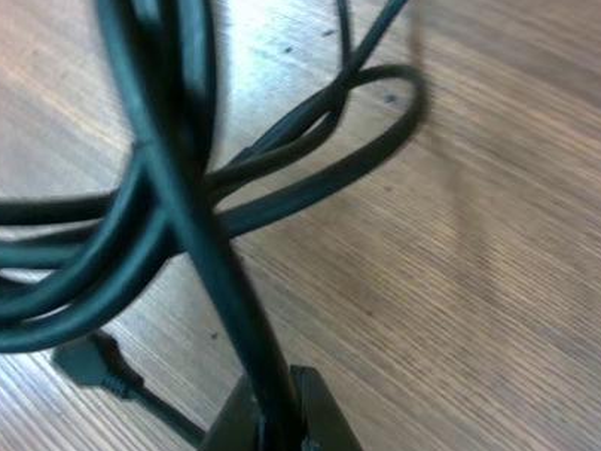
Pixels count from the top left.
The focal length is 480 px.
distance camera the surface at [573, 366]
The depth is 8.7 inches.
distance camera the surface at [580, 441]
The depth is 8.6 inches.
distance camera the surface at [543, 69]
The depth is 8.9 inches.
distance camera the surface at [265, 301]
The depth is 10.4 inches.
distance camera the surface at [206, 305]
The depth is 10.9 inches.
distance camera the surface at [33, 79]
The depth is 12.5 inches.
